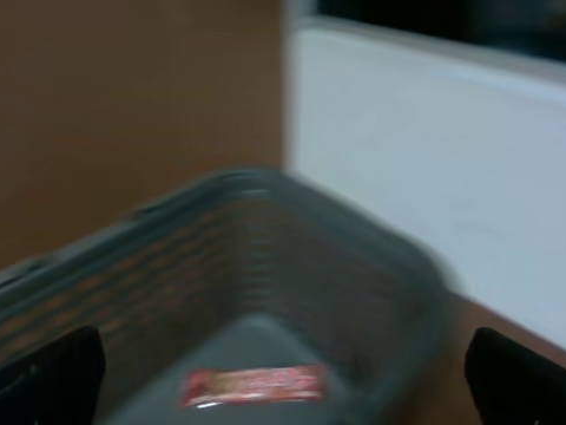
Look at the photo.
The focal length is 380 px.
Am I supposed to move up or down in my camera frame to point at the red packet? Down
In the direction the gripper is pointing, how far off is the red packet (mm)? 275 mm
